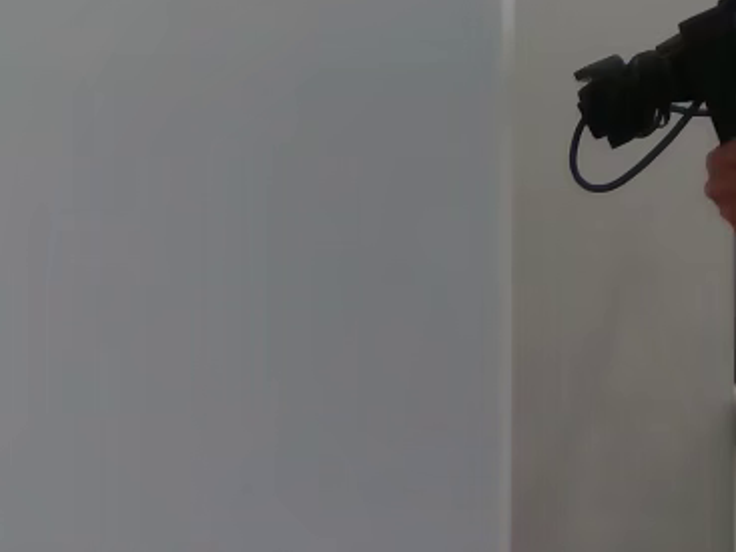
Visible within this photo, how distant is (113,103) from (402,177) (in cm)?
18.3

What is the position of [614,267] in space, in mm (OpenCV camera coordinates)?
(370, -12, 1817)

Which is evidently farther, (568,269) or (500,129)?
(568,269)

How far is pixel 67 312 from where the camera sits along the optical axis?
29.63 inches

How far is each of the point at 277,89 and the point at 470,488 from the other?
27.1cm

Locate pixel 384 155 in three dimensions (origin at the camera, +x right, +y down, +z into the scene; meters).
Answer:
(0.010, -0.074, 0.752)

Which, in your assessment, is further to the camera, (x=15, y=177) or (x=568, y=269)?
(x=568, y=269)

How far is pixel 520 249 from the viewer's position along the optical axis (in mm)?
1828

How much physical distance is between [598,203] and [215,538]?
1204mm

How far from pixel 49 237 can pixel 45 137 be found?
0.202 feet

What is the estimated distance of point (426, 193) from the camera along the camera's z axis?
74.9cm

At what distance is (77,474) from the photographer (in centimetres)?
74.6

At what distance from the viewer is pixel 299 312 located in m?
0.747

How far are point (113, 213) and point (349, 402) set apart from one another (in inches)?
7.27

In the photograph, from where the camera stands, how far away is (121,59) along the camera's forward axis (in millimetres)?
762

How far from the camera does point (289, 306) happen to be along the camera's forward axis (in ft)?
2.452

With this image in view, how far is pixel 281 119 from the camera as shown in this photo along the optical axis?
2.478ft

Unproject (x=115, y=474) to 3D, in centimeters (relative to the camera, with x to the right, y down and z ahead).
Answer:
(-15.1, 11.9, 74.5)

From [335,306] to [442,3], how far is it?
200mm

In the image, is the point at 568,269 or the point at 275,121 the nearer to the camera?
the point at 275,121

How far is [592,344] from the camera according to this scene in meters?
1.803
